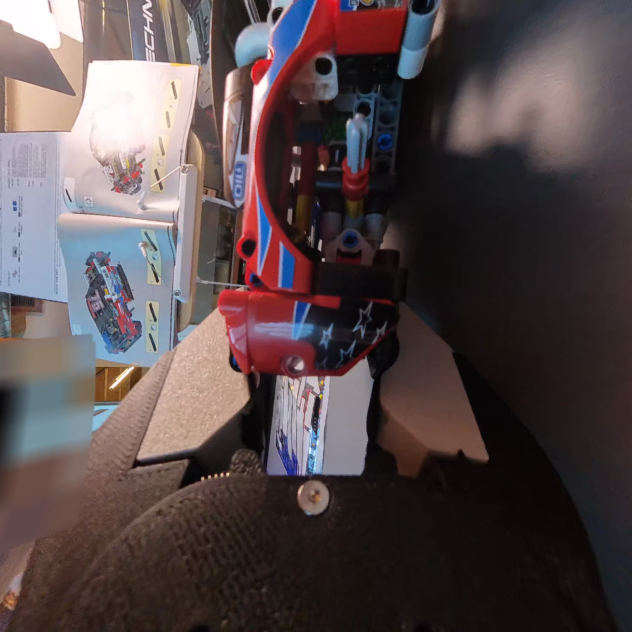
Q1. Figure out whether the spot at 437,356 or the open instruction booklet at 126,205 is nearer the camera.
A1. the spot at 437,356

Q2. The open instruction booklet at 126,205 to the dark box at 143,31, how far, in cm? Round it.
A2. 27 centimeters

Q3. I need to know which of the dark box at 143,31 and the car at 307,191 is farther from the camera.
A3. the dark box

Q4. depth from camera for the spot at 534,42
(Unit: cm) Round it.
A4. 9 centimeters

